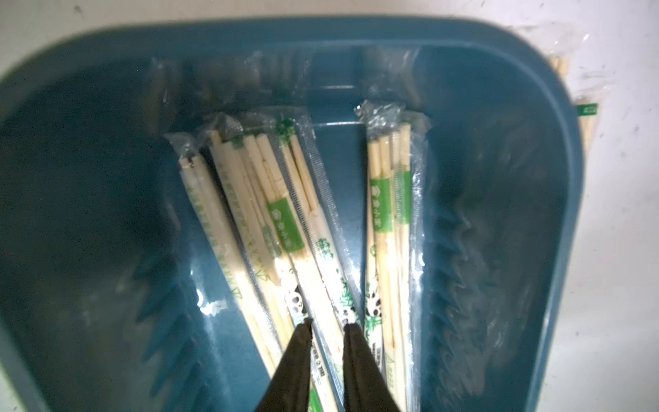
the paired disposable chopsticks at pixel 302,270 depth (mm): 126
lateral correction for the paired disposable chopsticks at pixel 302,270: left
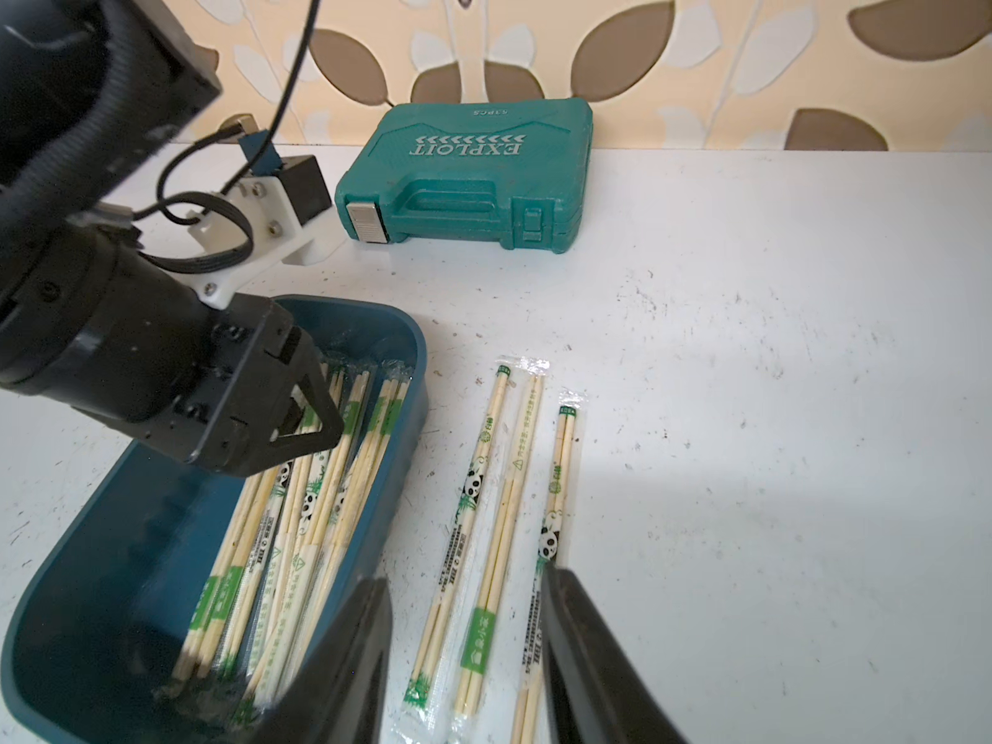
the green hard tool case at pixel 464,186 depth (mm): 410
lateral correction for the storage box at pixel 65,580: left
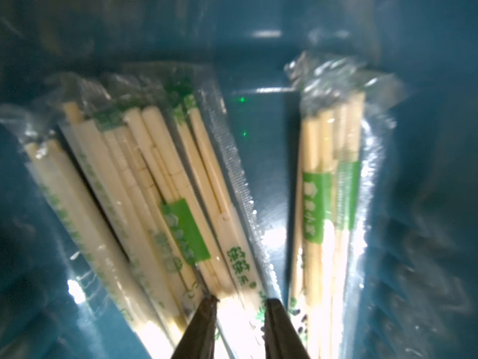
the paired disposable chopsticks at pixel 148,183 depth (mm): 72
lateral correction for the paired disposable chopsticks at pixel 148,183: left
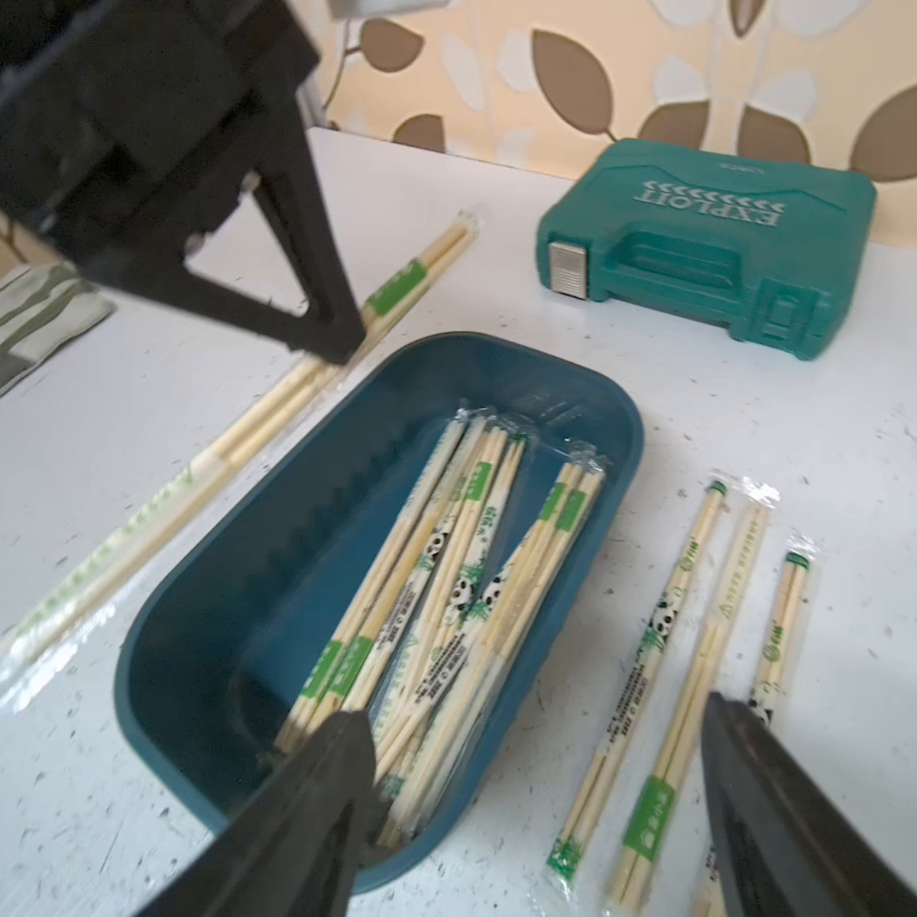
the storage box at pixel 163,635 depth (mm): 228
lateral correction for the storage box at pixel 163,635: left
